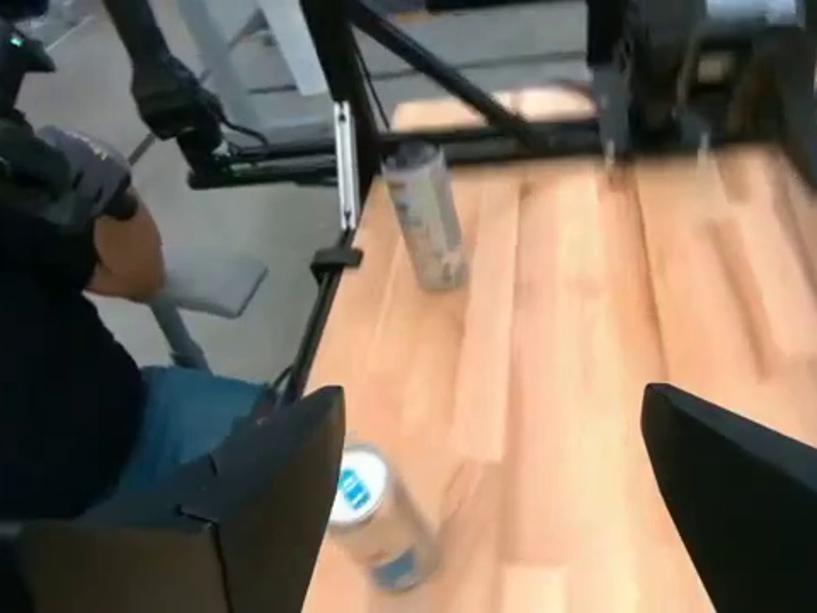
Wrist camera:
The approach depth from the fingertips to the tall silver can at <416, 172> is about 39 cm.
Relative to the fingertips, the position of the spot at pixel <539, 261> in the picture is higher.
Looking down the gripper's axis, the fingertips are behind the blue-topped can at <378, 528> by 16 cm.
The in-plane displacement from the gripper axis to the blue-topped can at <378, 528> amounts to 5 cm left and 17 cm down.
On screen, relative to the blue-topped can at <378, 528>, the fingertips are higher.
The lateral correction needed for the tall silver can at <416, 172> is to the left.
